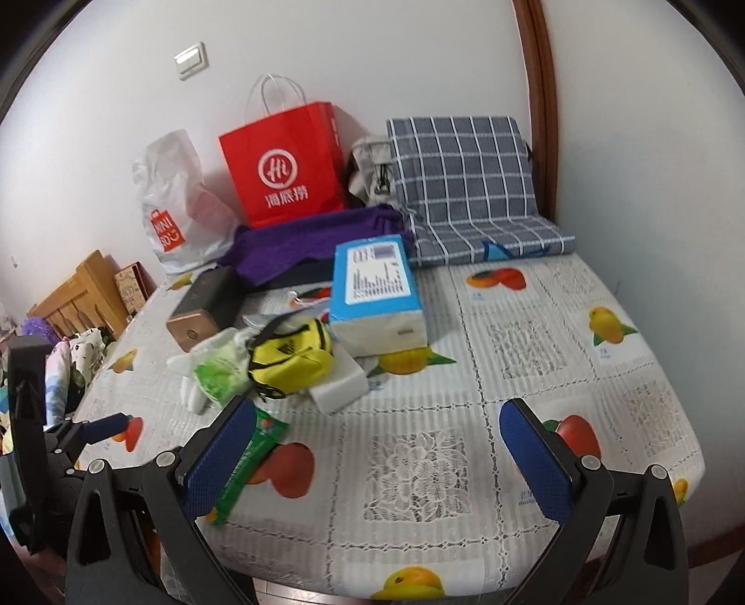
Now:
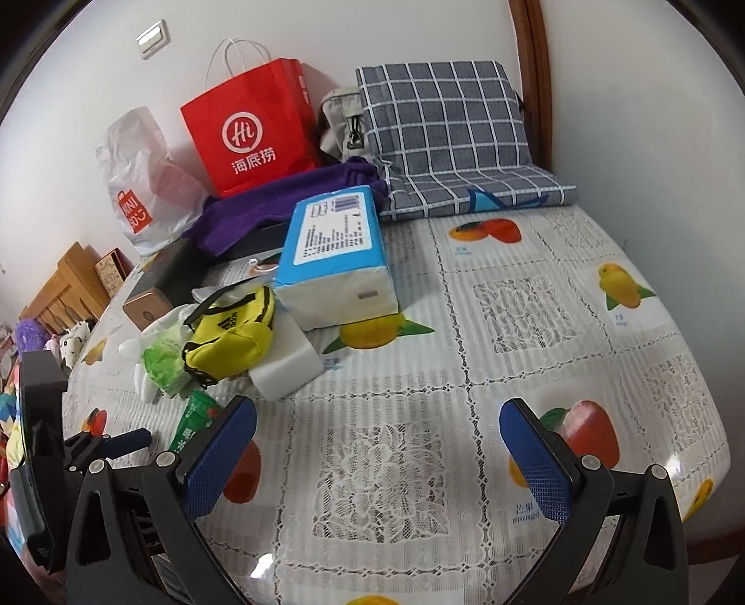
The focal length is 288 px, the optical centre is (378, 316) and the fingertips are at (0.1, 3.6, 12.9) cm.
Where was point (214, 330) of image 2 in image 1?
[274, 353]
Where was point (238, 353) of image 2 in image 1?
[305, 374]
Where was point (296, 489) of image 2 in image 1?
[347, 483]
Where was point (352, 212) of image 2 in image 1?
[390, 261]
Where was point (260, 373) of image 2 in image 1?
[319, 391]
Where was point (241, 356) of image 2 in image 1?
[308, 377]
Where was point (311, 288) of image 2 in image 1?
[361, 324]
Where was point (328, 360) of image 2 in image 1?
[371, 383]
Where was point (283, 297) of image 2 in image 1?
[336, 330]
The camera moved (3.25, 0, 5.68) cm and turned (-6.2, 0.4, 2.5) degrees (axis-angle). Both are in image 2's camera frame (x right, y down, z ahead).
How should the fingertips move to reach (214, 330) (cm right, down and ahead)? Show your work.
Match in image 1: (274, 353)
Lens distortion: too large to triangulate
Estimated depth: about 20.2 cm
Right of the camera: about -13.1 cm
Down from the camera: about 1.1 cm
Offset = (right, down, depth) - fingertips = (-13.1, 1.1, 20.2) - (0.1, 3.6, 12.9) = (-13.2, -2.5, 7.3) cm
Between the fingers? no
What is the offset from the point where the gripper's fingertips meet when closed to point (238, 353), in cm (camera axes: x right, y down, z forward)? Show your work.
Match in image 1: (305, 374)
Lens distortion: too large to triangulate
Estimated depth: about 16.8 cm
Right of the camera: about -9.0 cm
Down from the camera: about 2.3 cm
Offset = (right, down, depth) - fingertips = (-9.0, 2.3, 16.8) - (0.1, 3.6, 12.9) = (-9.1, -1.3, 3.9) cm
Between the fingers? no
